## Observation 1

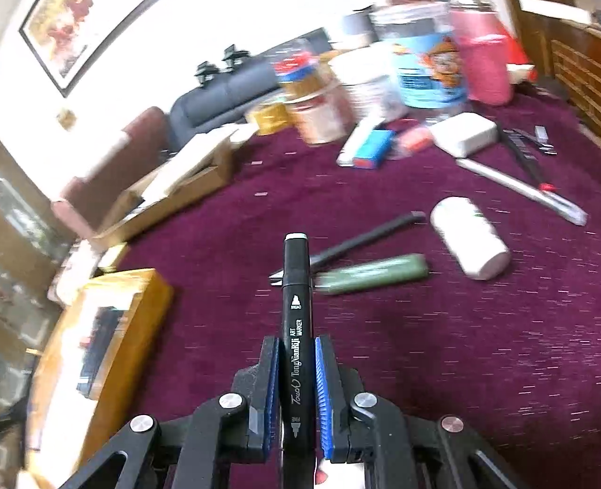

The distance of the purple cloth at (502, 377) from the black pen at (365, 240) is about 15.7 cm.
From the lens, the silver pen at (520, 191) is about 20.9 cm away.
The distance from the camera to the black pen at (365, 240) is 24.8 cm.
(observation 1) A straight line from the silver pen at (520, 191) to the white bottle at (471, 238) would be 10.5 cm long.
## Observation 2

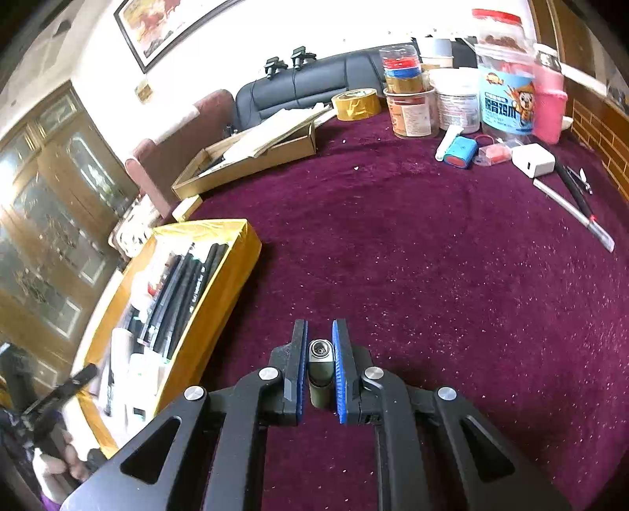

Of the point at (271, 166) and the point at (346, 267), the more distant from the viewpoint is the point at (271, 166).
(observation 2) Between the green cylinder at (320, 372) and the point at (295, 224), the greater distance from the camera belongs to the point at (295, 224).
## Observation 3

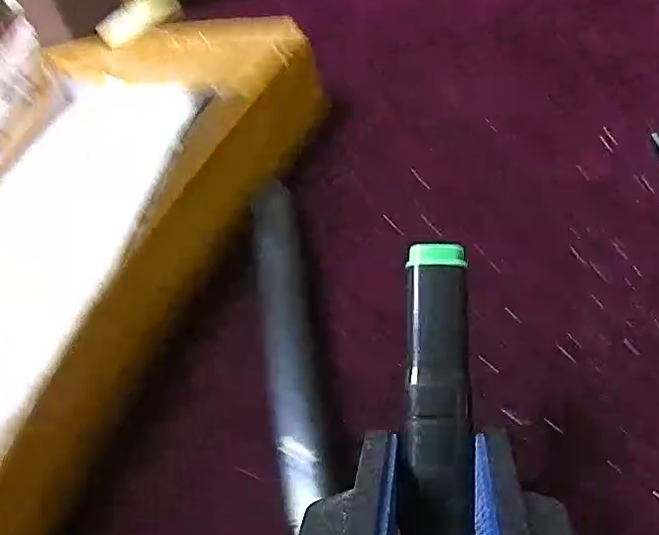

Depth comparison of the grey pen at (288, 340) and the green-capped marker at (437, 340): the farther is the grey pen.
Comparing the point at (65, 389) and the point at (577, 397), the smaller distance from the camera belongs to the point at (577, 397).
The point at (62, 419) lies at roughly 19.5 cm from the camera.
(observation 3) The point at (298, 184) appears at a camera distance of 26.6 cm.
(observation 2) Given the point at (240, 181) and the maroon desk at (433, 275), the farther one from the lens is the point at (240, 181).
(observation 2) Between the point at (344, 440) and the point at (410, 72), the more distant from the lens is the point at (410, 72).
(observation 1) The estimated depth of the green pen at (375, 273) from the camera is 21.2 cm.
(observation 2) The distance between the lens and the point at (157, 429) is 4.5 cm.
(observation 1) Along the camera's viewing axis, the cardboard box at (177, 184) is 43.5 cm out.
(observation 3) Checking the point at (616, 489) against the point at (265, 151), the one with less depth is the point at (616, 489).
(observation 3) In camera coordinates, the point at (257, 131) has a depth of 25.5 cm.
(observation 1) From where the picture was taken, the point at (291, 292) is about 13.5 cm away.
